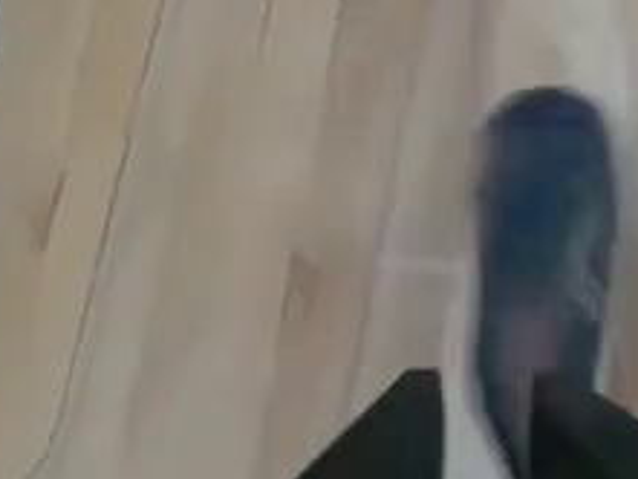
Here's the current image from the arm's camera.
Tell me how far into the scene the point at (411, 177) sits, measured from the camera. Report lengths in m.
0.248 metres.
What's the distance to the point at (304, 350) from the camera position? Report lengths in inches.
9.9 inches.
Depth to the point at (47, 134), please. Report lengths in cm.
32.5 centimetres.
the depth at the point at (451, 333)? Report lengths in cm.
23.1 centimetres.
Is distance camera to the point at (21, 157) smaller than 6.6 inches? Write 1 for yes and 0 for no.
0
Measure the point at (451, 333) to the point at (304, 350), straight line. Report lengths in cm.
4.3 centimetres.
